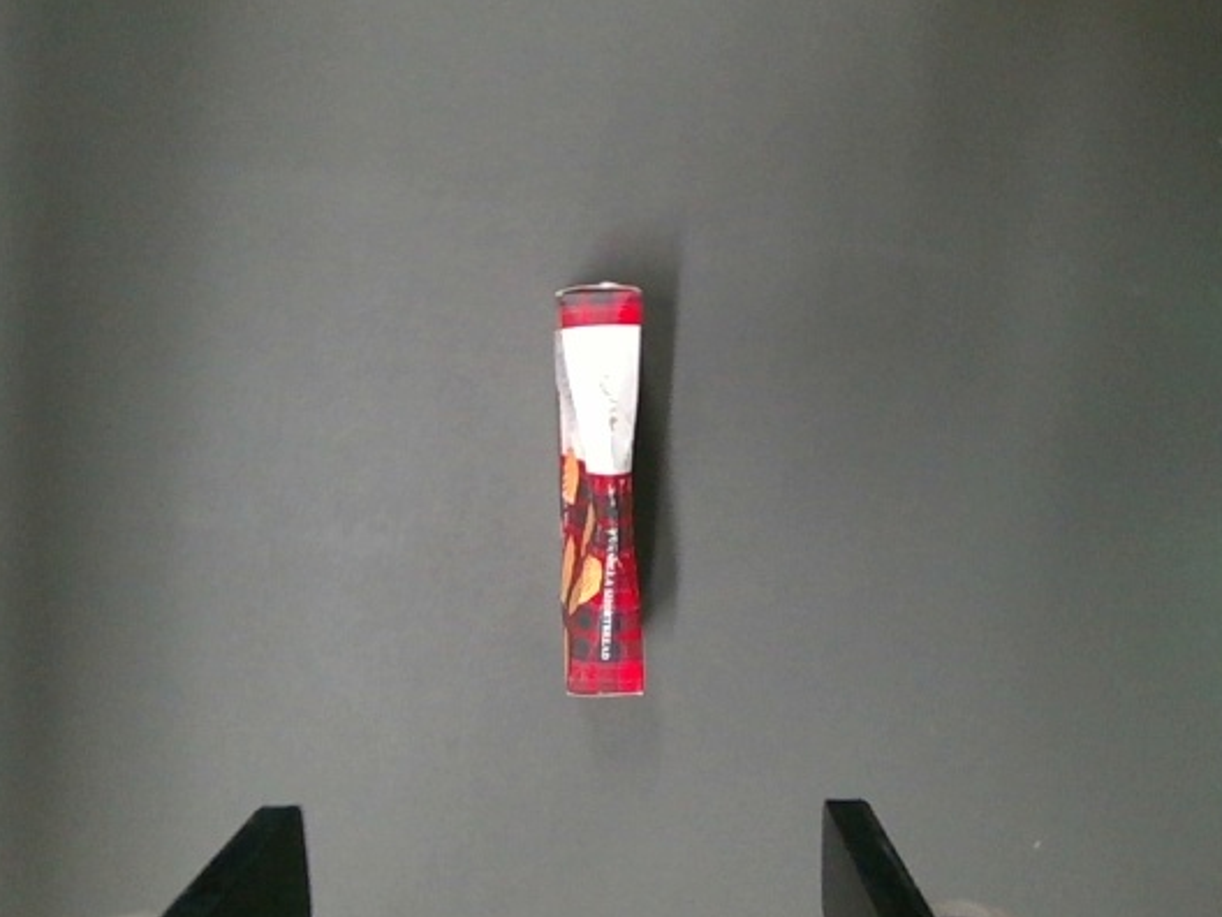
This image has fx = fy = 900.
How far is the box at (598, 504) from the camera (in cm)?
45.8
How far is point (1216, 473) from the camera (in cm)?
57.5
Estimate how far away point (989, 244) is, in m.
0.541
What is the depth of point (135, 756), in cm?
57.6
